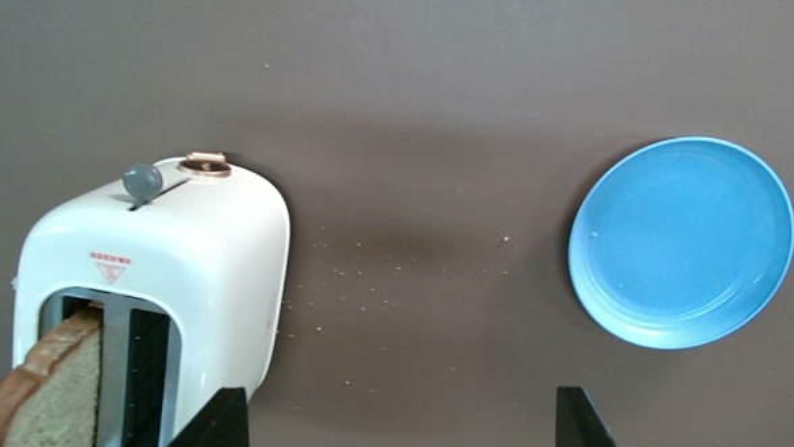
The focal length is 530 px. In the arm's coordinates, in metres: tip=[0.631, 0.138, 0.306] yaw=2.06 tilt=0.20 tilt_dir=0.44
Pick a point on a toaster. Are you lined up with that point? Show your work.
Toaster: pixel (164, 296)
Where the gripper would land: (428, 171)
Gap right in the image ≈ -0.158 m
Gap up in the image ≈ -0.037 m
Image right, in the arm's axes = (cos(yaw), sin(yaw)) = (cos(2.06), sin(2.06)) = (-0.470, 0.883)
Image up, in the arm's axes = (-sin(yaw), cos(yaw)) = (-0.883, -0.470)
Move = gap right * image right + gap up * image up = -0.158 * (-0.470, 0.883) + (-0.037) * (-0.883, -0.470) = (0.107, -0.122) m
New position = tip + move = (0.631, 0.138) + (0.107, -0.122) = (0.738, 0.016) m
Length of the move = sqrt(0.107^2 + (-0.122)^2) = 0.162 m
Lined up (within 0.02 m)? 0.162 >= 0.02, so no
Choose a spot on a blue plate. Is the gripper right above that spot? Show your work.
Blue plate: pixel (682, 242)
Where the gripper would land: (428, 171)
Gap right in the image ≈ 0.232 m
Gap up in the image ≈ -0.069 m
Image right, in the arm's axes = (cos(yaw), sin(yaw)) = (cos(2.06), sin(2.06)) = (-0.470, 0.883)
Image up, in the arm's axes = (-sin(yaw), cos(yaw)) = (-0.883, -0.470)
Move = gap right * image right + gap up * image up = 0.232 * (-0.470, 0.883) + (-0.069) * (-0.883, -0.470) = (-0.048, 0.237) m
New position = tip + move = (0.631, 0.138) + (-0.048, 0.237) = (0.583, 0.375) m
Length of the move = sqrt((-0.048)^2 + 0.237^2) = 0.242 m
Lined up (within 0.02 m)? 0.242 >= 0.02, so no
